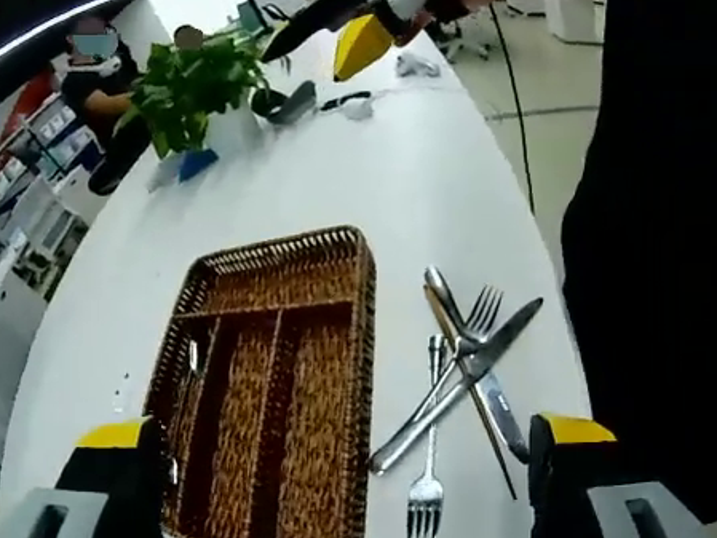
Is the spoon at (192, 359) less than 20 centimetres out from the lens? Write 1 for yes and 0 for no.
0
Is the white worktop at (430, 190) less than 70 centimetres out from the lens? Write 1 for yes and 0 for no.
1
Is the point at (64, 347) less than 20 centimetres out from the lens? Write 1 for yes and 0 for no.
0
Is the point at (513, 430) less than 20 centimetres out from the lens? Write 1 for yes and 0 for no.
0
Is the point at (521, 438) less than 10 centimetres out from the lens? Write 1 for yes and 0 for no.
0
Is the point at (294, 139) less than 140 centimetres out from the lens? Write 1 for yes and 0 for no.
1
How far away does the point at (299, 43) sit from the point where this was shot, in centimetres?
About 26.5 centimetres.
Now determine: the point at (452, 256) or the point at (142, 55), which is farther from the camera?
The point at (142, 55).
